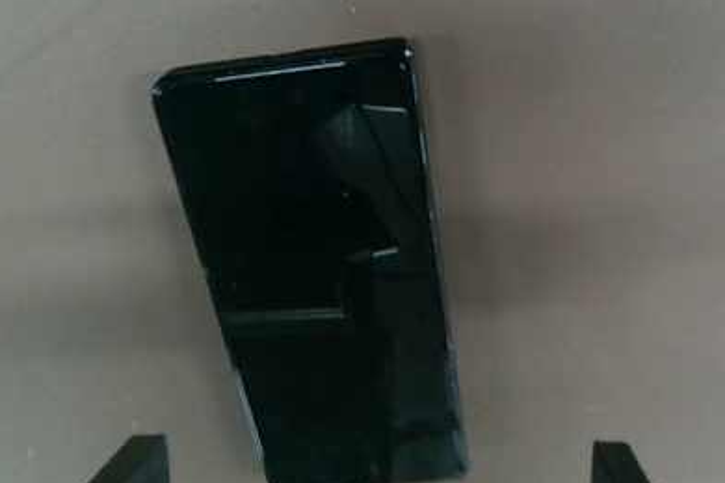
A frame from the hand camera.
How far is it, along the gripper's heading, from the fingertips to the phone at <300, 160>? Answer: Roughly 0.048 meters.
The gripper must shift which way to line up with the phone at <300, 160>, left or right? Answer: Pretty sure it's left.
